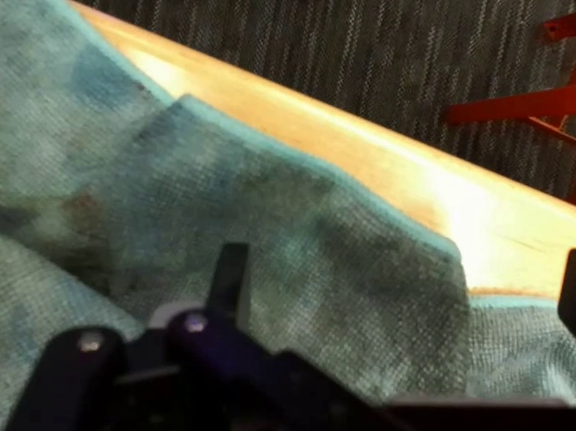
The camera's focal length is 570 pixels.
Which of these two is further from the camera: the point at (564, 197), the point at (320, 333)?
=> point at (564, 197)
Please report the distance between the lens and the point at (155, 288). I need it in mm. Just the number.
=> 200
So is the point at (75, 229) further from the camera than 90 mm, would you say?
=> yes
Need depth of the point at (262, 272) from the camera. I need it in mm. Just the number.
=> 194
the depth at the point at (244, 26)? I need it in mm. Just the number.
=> 1081
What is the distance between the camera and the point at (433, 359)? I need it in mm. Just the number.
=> 184
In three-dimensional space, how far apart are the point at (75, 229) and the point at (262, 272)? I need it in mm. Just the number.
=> 61
